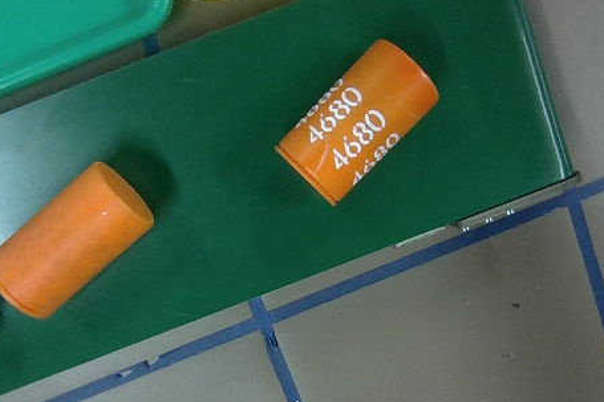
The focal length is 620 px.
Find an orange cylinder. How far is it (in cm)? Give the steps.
Position in the image: (97, 216)
Endpoints: (6, 297), (130, 187)
Apparent size = √((130 - 6)² + (297 - 187)²) = 166 px
Real size ≈ 8.8 cm
Distance = focal length × real size / apparent size = 620 × 8.8 / 166 = 32.9 cm
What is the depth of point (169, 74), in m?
0.341
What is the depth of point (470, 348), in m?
0.450
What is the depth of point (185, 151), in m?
0.349
